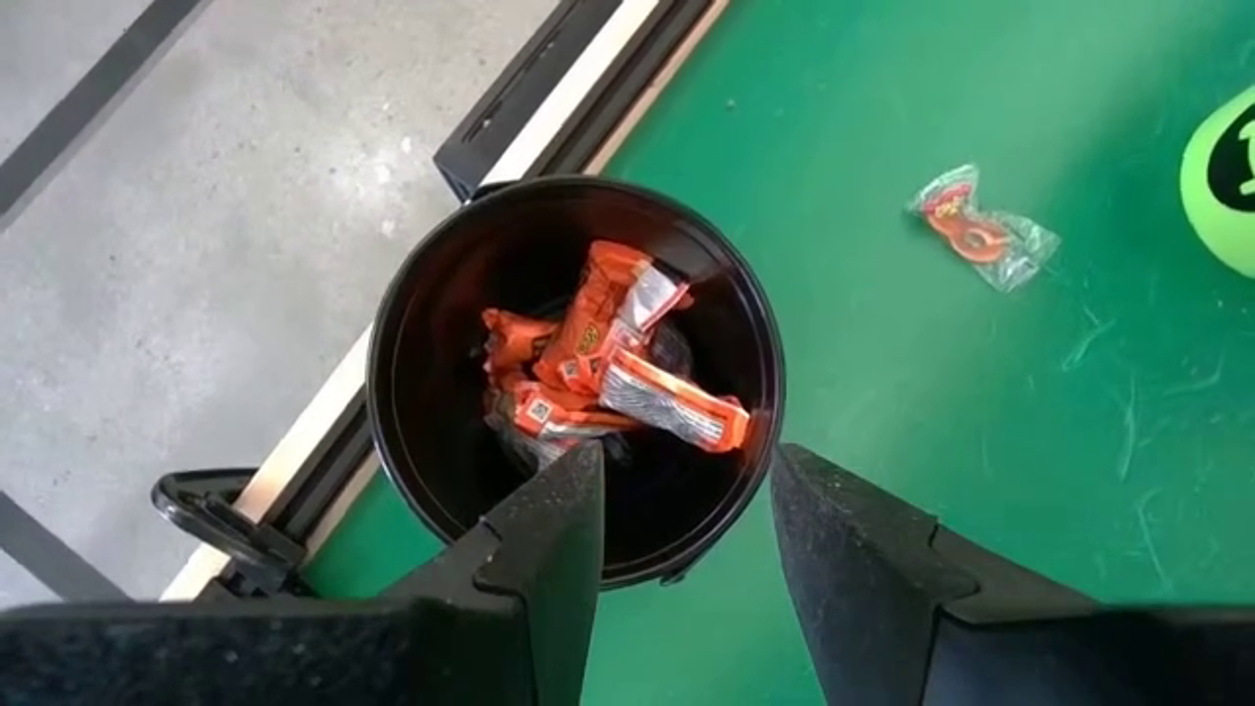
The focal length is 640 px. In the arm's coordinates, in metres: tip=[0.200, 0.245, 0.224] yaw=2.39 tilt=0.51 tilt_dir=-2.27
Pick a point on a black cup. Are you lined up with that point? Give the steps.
Black cup: pixel (575, 373)
Spot straight below the gripper: (669, 465)
Gap right in the image ≈ -0.042 m
Gap up in the image ≈ 0.040 m
Image right, in the arm's axes = (cos(yaw), sin(yaw)) = (cos(2.39), sin(2.39)) = (-0.731, 0.683)
Image up, in the arm's axes = (-sin(yaw), cos(yaw)) = (-0.683, -0.731)
Move = gap right × image right + gap up × image up = -0.042 × (-0.731, 0.683) + 0.040 × (-0.683, -0.731) = (0.003, -0.058) m
Target = tip + move = (0.200, 0.245) + (0.003, -0.058) = (0.203, 0.187) m
Distance to move = √(0.003² + (-0.058)²) = 0.058 m
Lined up (within 0.02 m)? 0.058 ≥ 0.02, so no
